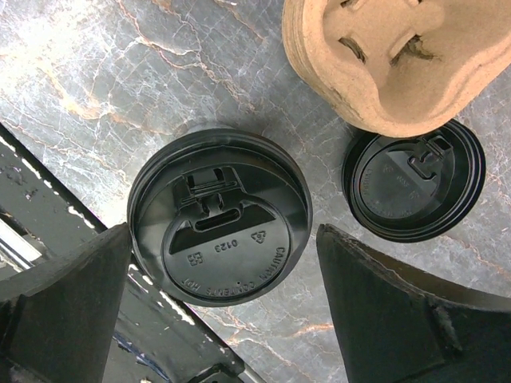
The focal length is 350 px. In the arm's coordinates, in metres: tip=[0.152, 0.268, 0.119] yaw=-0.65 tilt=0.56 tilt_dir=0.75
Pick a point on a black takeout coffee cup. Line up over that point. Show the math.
Black takeout coffee cup: pixel (221, 215)
Going straight down, the gripper lands at: (222, 231)
Offset right in the picture ~ -0.001 m
Offset up in the picture ~ 0.008 m
Picture right, in the arm's axes = (cos(yaw), sin(yaw)) = (cos(-0.65), sin(-0.65)) = (0.796, -0.605)
Picture up, in the arm's axes = (-sin(yaw), cos(yaw)) = (0.605, 0.796)
Move = offset right * picture right + offset up * picture up = -0.001 * (0.796, -0.605) + 0.008 * (0.605, 0.796) = (0.004, 0.007) m
Target = tip + move = (0.152, 0.268) + (0.004, 0.007) = (0.156, 0.275) m
Distance to move = sqrt(0.004**2 + 0.007**2) = 0.008 m
Lined up already (within 0.02 m)? 0.008 < 0.02, so yes
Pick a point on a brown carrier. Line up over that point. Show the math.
Brown carrier: pixel (409, 56)
Going straight down, the gripper lands at: (222, 231)
Offset right in the picture ~ 0.116 m
Offset up in the picture ~ 0.074 m
Picture right, in the arm's axes = (cos(yaw), sin(yaw)) = (cos(-0.65), sin(-0.65)) = (0.796, -0.605)
Picture up, in the arm's axes = (-sin(yaw), cos(yaw)) = (0.605, 0.796)
Move = offset right * picture right + offset up * picture up = 0.116 * (0.796, -0.605) + 0.074 * (0.605, 0.796) = (0.137, -0.011) m
Target = tip + move = (0.152, 0.268) + (0.137, -0.011) = (0.289, 0.257) m
Distance to move = sqrt(0.137**2 + (-0.011)**2) = 0.137 m
Lined up already (within 0.02 m)? 0.137 >= 0.02, so no
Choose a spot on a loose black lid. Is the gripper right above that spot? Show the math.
Loose black lid: pixel (413, 187)
Going straight down, the gripper lands at: (222, 231)
Offset right in the picture ~ 0.149 m
Offset up in the picture ~ -0.015 m (measured parallel to the ground, though from here the point appears above the landing spot)
Picture right, in the arm's axes = (cos(yaw), sin(yaw)) = (cos(-0.65), sin(-0.65)) = (0.796, -0.605)
Picture up, in the arm's axes = (-sin(yaw), cos(yaw)) = (0.605, 0.796)
Move = offset right * picture right + offset up * picture up = 0.149 * (0.796, -0.605) + (-0.015) * (0.605, 0.796) = (0.110, -0.102) m
Target = tip + move = (0.152, 0.268) + (0.110, -0.102) = (0.262, 0.166) m
Distance to move = sqrt(0.110**2 + (-0.102)**2) = 0.150 m
Lined up (within 0.02 m)? 0.150 >= 0.02, so no
